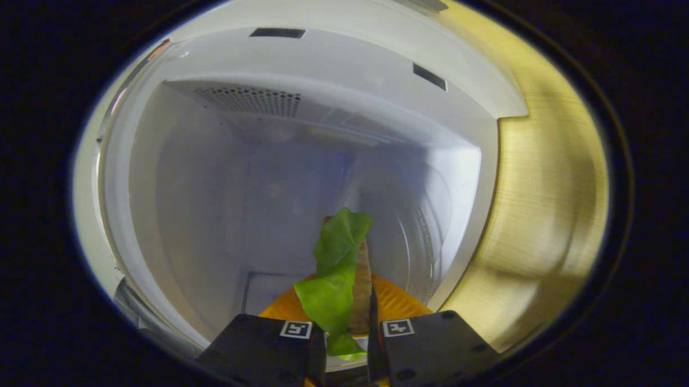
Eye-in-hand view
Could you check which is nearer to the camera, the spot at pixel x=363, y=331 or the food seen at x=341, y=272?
Should be the spot at pixel x=363, y=331.
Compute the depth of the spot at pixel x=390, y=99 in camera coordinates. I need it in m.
About 0.079 m.
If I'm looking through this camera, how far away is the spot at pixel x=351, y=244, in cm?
Roughly 11.4 cm from the viewpoint.
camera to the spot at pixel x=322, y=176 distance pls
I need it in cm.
32.3 cm, roughly.
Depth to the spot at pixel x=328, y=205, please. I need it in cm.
33.4 cm, roughly.
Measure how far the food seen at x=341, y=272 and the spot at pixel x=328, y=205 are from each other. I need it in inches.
They're about 9.5 in apart.
